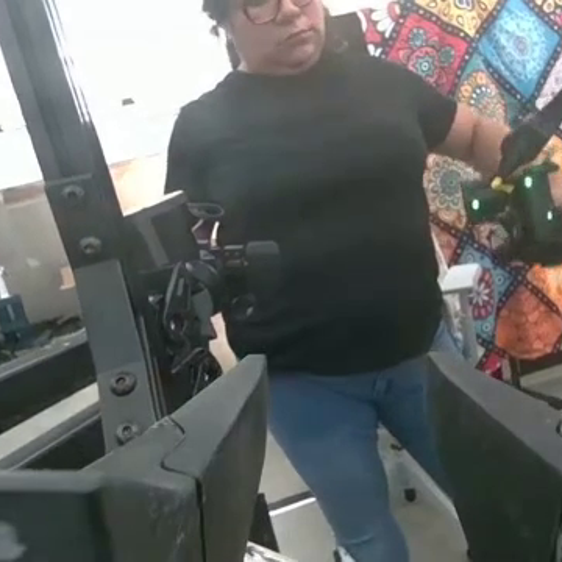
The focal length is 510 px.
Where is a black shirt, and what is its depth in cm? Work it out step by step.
Pixel: (300, 149)
Edge pixels: (294, 369), (317, 62)
Size in pixels = sqrt((317 - 294)^2 + (369 - 62)^2) = 308 px
True size: about 47.3 cm
Depth = focal length * true size / size in pixels = 510 * 47.3 / 308 = 78.3 cm
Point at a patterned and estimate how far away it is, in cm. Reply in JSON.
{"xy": [497, 49], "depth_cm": 197.4}
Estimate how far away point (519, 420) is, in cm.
7.4
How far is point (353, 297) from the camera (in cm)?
78.7
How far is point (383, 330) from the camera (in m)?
0.819
